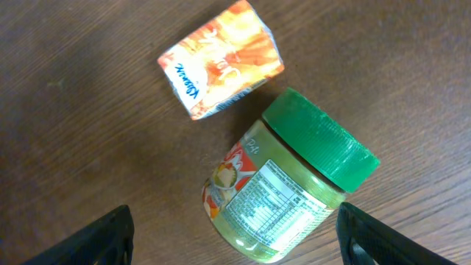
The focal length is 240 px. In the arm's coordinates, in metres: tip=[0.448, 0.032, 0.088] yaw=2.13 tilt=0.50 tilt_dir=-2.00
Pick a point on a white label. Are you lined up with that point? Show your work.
White label: pixel (277, 212)
Going straight down, the gripper lands at: (248, 198)
Gap right in the picture: about 0.014 m
Gap up in the picture: about -0.005 m
Picture right, in the arm's axes = (cos(yaw), sin(yaw)) = (cos(2.13), sin(2.13)) = (-0.531, 0.848)
Picture up, in the arm's axes = (-sin(yaw), cos(yaw)) = (-0.848, -0.531)
Move = gap right * picture right + gap up * picture up = 0.014 * (-0.531, 0.848) + (-0.005) * (-0.848, -0.531) = (-0.003, 0.015) m
Goal = tip + move = (0.448, 0.032) + (-0.003, 0.015) = (0.445, 0.047) m
Length of the move = sqrt((-0.003)^2 + 0.015^2) = 0.015 m
Lined up (within 0.02 m)? 0.015 < 0.02, so yes
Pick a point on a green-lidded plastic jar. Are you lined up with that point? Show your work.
Green-lidded plastic jar: pixel (287, 175)
Going straight down, the gripper lands at: (248, 198)
Gap right in the picture: about 0.019 m
Gap up in the picture: about 0.013 m
Picture right, in the arm's axes = (cos(yaw), sin(yaw)) = (cos(2.13), sin(2.13)) = (-0.531, 0.848)
Picture up, in the arm's axes = (-sin(yaw), cos(yaw)) = (-0.848, -0.531)
Move = gap right * picture right + gap up * picture up = 0.019 * (-0.531, 0.848) + 0.013 * (-0.848, -0.531) = (-0.021, 0.009) m
Goal = tip + move = (0.448, 0.032) + (-0.021, 0.009) = (0.427, 0.041) m
Length of the move = sqrt((-0.021)^2 + 0.009^2) = 0.023 m
Lined up (within 0.02 m)? 0.023 >= 0.02, so no
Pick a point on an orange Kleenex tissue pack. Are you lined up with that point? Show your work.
Orange Kleenex tissue pack: pixel (223, 61)
Going straight down, the gripper lands at: (248, 198)
Gap right in the picture: about -0.028 m
Gap up in the picture: about 0.079 m
Picture right, in the arm's axes = (cos(yaw), sin(yaw)) = (cos(2.13), sin(2.13)) = (-0.531, 0.848)
Picture up, in the arm's axes = (-sin(yaw), cos(yaw)) = (-0.848, -0.531)
Move = gap right * picture right + gap up * picture up = -0.028 * (-0.531, 0.848) + 0.079 * (-0.848, -0.531) = (-0.052, -0.066) m
Goal = tip + move = (0.448, 0.032) + (-0.052, -0.066) = (0.396, -0.034) m
Length of the move = sqrt((-0.052)^2 + (-0.066)^2) = 0.084 m
Lined up (within 0.02 m)? 0.084 >= 0.02, so no
